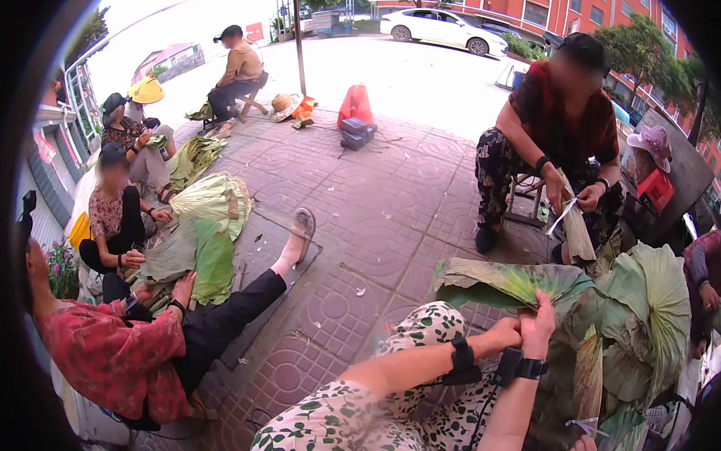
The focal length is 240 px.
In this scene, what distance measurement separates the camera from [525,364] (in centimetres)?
28.3

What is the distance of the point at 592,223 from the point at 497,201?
484mm

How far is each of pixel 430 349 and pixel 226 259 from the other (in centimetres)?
71.9

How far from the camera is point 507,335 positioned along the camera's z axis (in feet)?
1.045

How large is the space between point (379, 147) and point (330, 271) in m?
0.958

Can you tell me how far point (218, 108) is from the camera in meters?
1.930

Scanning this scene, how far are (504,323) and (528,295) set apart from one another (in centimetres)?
8.3

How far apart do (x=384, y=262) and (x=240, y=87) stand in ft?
7.347

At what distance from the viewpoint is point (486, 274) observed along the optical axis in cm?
44.8

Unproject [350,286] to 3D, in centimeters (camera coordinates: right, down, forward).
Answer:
(-3.8, 22.9, 88.6)

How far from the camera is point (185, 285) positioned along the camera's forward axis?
645mm

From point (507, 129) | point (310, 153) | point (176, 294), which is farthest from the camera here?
point (310, 153)

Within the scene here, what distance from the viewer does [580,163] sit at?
686mm

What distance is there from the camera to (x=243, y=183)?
129.1cm

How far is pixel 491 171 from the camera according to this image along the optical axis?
0.748 meters

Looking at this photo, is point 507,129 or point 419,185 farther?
point 419,185

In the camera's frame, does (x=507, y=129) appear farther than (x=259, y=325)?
No

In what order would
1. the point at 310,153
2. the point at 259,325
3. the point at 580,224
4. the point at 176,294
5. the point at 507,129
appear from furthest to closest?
1. the point at 310,153
2. the point at 259,325
3. the point at 507,129
4. the point at 176,294
5. the point at 580,224

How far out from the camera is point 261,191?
50.61 inches

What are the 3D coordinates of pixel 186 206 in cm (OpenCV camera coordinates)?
(-86.6, -10.4, 95.5)

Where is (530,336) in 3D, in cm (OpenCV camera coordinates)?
(29.8, 19.5, 31.2)

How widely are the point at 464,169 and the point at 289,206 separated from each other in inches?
42.29

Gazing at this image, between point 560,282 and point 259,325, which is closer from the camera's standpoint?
point 560,282
